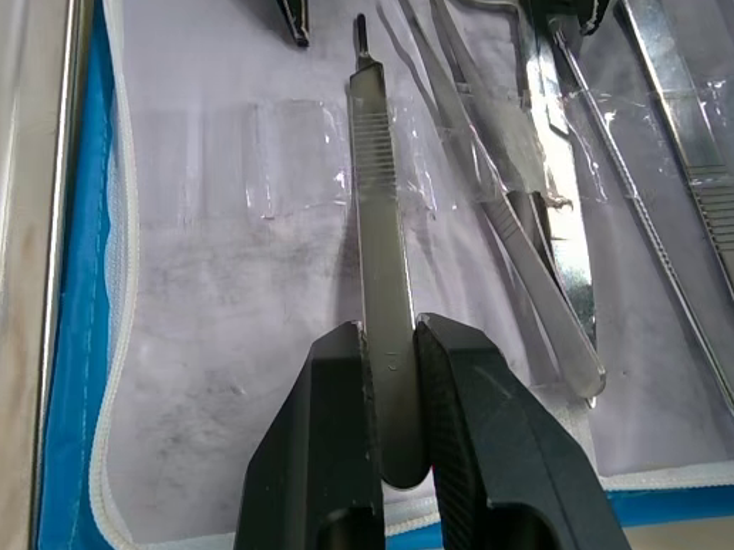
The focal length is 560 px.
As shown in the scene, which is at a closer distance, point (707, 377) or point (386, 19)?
point (707, 377)

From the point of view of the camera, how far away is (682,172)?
0.14m

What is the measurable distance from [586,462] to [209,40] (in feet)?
0.48

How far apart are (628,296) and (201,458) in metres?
0.10

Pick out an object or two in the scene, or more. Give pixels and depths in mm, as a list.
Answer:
- flat silvery scalpel handle (374,195): 133 mm

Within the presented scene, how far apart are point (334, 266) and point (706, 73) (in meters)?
0.11

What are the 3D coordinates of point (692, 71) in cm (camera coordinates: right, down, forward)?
(8.7, -5.4, 15.3)

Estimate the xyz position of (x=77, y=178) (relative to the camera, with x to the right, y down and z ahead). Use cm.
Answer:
(-6.9, -2.3, 12.9)

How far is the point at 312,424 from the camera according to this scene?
69 millimetres

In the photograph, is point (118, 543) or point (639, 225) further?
point (639, 225)

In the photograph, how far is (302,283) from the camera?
0.13m

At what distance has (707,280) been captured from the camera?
0.436 ft

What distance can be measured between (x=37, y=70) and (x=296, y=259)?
9.9cm

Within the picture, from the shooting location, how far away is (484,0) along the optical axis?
0.538ft

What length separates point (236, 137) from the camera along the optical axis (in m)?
0.15

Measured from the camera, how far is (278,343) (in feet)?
0.41

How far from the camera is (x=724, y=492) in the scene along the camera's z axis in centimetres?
12.1
